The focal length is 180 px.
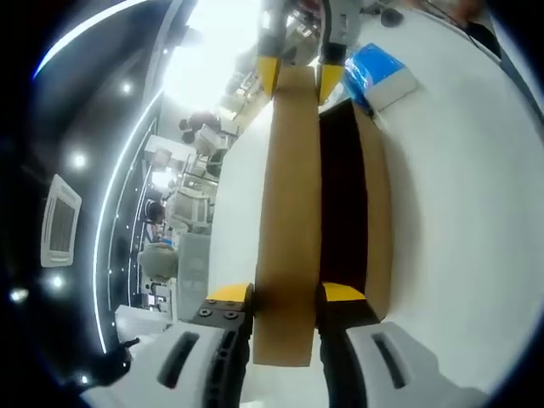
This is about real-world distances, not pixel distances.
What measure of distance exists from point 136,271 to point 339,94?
5827 mm

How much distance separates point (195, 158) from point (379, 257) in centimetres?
386.8

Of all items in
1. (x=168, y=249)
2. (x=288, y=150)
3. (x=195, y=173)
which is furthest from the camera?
(x=195, y=173)

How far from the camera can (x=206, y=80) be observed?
3104 millimetres

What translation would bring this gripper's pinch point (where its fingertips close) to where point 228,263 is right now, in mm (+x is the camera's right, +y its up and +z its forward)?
(-198, -166, 513)

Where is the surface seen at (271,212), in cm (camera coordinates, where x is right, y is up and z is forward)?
(-0.6, -0.4, 11.8)

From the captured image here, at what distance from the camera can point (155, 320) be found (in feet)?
9.571

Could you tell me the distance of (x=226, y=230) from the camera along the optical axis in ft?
2.358

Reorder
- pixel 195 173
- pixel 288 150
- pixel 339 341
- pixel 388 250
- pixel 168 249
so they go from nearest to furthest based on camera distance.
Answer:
pixel 339 341 → pixel 288 150 → pixel 388 250 → pixel 168 249 → pixel 195 173

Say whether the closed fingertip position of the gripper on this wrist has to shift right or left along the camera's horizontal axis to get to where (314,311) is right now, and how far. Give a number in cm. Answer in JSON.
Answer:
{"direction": "right", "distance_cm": 2.5}

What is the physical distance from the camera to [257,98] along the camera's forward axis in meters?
3.007

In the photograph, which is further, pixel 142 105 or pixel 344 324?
pixel 142 105

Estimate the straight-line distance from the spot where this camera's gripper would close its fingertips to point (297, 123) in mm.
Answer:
121

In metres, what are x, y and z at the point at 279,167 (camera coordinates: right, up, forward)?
(-0.001, 0.028, 0.126)

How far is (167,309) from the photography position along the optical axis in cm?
332.9

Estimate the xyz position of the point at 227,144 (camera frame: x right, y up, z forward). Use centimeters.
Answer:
(-93.0, 107.9, 288.0)

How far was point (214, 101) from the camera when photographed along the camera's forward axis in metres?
3.645

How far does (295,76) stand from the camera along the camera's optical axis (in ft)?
0.499

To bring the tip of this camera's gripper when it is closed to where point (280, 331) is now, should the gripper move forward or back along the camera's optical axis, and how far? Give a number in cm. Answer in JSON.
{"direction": "back", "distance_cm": 2.5}

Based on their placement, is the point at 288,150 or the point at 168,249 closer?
the point at 288,150

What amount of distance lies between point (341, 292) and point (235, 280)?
1.764 feet

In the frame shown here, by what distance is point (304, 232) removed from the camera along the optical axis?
11.6 centimetres

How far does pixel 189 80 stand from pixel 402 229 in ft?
15.501

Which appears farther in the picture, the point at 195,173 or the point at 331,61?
the point at 195,173

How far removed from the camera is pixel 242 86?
3.169m

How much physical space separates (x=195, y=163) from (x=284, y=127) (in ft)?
12.334

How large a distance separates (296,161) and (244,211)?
50.1cm
